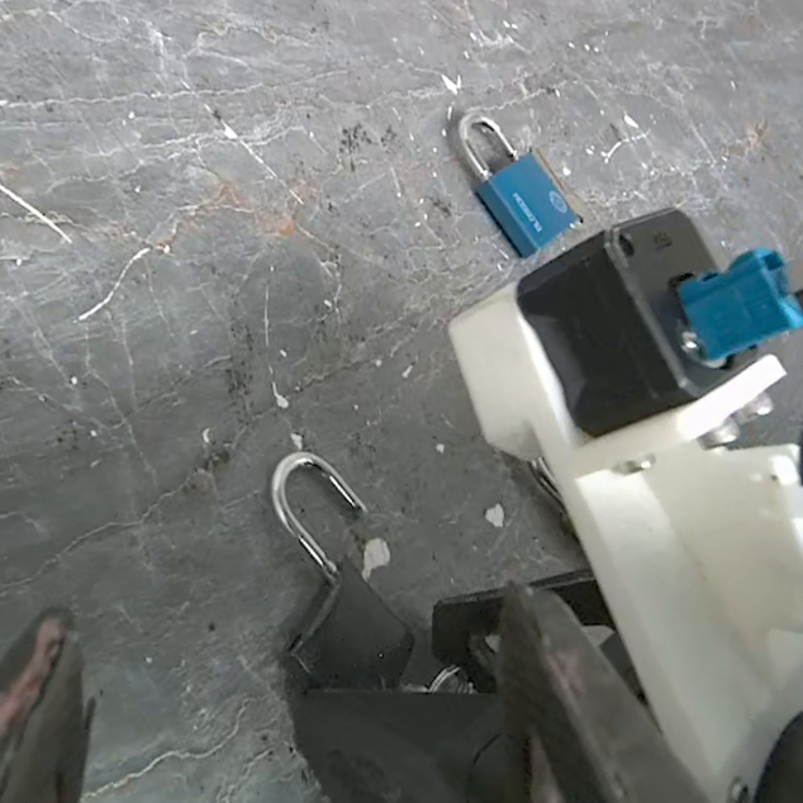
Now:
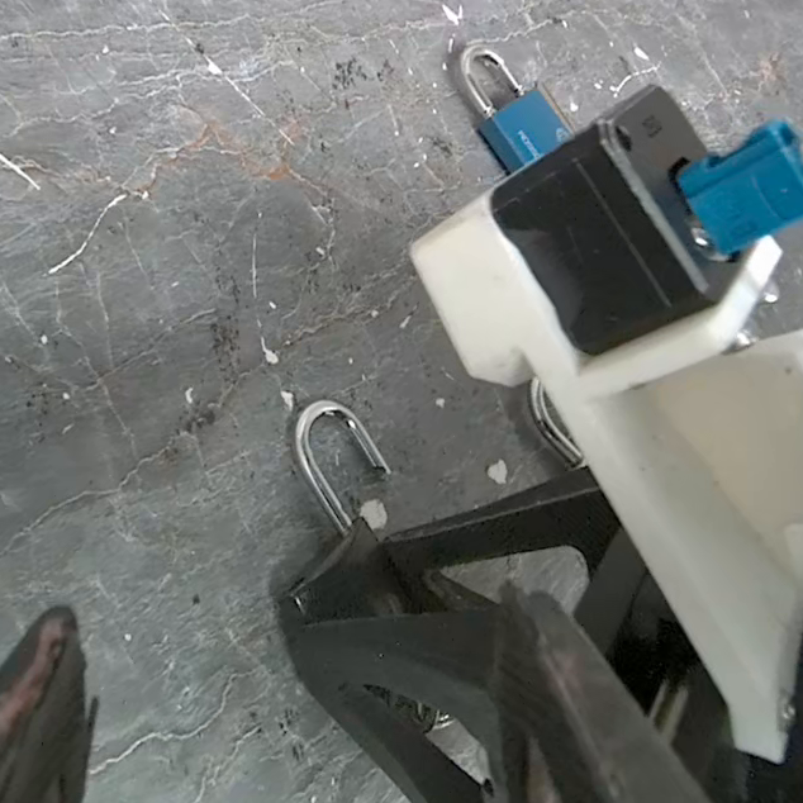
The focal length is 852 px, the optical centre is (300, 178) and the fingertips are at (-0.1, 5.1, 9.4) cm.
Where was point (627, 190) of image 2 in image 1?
[623, 291]
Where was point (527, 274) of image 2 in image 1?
[539, 354]
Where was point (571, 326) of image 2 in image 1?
[574, 405]
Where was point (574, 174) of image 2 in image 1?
[581, 271]
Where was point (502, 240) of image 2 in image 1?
[520, 321]
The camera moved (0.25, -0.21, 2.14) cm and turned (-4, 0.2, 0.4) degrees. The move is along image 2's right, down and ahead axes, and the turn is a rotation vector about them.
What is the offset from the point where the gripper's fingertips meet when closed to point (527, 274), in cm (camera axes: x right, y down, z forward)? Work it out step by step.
Match in image 1: (539, 354)
Lens distortion: small, but non-square pixels can throw off triangulation
Estimated depth ≈ 14.1 cm
Right of the camera = (x - centre x) · depth / focal length = (527 - 300) · 14.1 / 852 = 3.8 cm
Down from the camera = (y - centre y) · depth / focal length = (274 - 178) · 14.1 / 852 = 1.6 cm
From the fingertips = (right, down, depth) - fingertips = (3.8, 1.6, 14.1) - (-0.1, 5.1, 9.4) = (3.9, -3.5, 4.7) cm
Between the fingers? no
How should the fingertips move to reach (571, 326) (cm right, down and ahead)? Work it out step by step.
Match in image 1: (574, 405)
Lens distortion: small, but non-square pixels can throw off triangulation
Estimated depth ≈ 13.9 cm
Right of the camera = (x - centre x) · depth / focal length = (571 - 300) · 13.9 / 852 = 4.4 cm
Down from the camera = (y - centre y) · depth / focal length = (326 - 178) · 13.9 / 852 = 2.4 cm
From the fingertips = (right, down, depth) - fingertips = (4.4, 2.4, 13.9) - (-0.1, 5.1, 9.4) = (4.5, -2.7, 4.5) cm
Between the fingers? no
